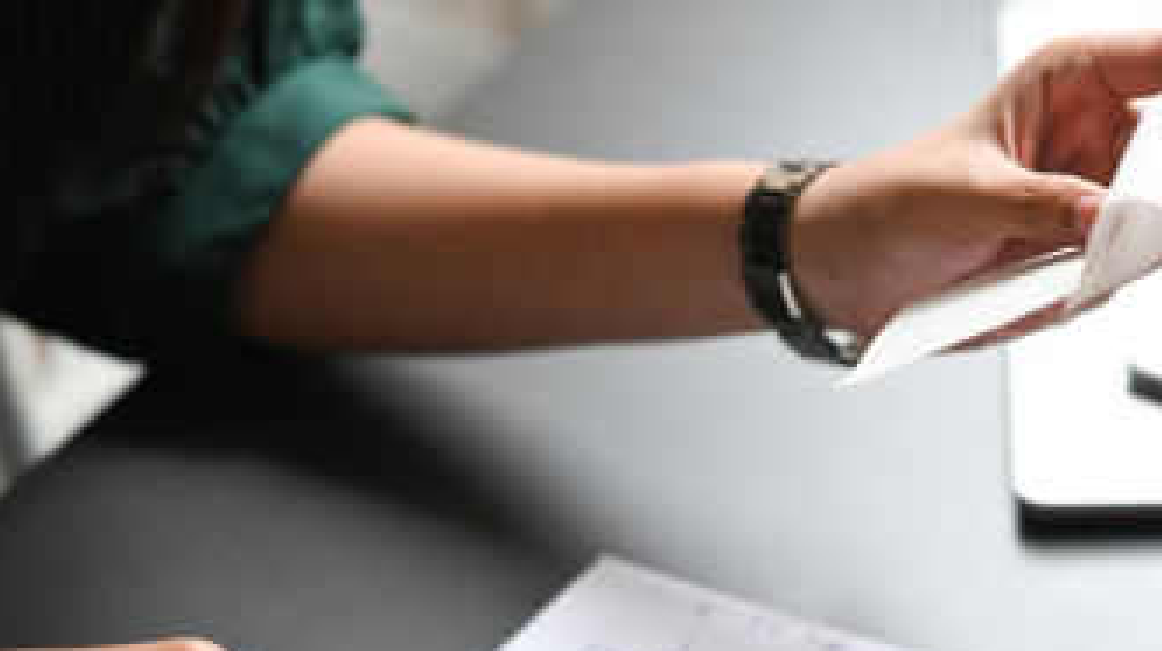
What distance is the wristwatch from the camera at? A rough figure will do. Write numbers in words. Seven hundred ninety-four millimetres
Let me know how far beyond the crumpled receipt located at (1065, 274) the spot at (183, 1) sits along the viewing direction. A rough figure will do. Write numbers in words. One hundred ninety-nine millimetres
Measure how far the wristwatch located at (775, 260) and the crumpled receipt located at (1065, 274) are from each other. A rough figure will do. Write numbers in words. One hundred forty-nine millimetres
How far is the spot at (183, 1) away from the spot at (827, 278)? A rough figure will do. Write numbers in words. Two hundred twenty-seven millimetres
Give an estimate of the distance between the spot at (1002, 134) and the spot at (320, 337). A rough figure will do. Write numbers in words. Two hundred forty-six millimetres
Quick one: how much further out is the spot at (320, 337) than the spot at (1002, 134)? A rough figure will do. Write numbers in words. One hundred thirty-two millimetres
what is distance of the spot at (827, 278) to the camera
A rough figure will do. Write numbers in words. Seven hundred eighty-eight millimetres
